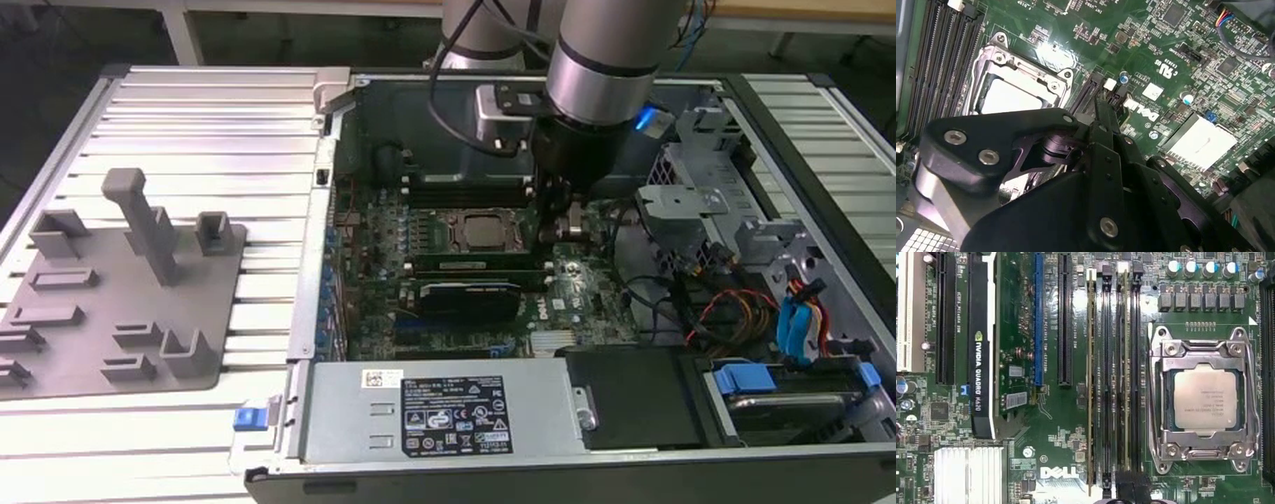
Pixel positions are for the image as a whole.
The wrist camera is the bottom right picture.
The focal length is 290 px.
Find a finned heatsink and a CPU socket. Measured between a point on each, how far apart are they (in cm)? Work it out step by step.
Finned heatsink: pixel (966, 470), depth ~ 18.8 cm
CPU socket: pixel (1206, 396), depth ~ 19.7 cm
Difference across the image ~ 16.7 cm
Depth difference = 19.7 - 18.8 = 0.9 cm
Distance = sqrt(difference across the image**2 + depth difference**2) = sqrt(16.7**2 + 0.9**2) = 16.7 cm
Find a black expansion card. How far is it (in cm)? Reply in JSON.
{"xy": [982, 341], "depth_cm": 13.2}
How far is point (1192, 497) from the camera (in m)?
0.202
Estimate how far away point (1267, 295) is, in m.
0.205
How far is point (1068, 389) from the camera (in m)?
0.201
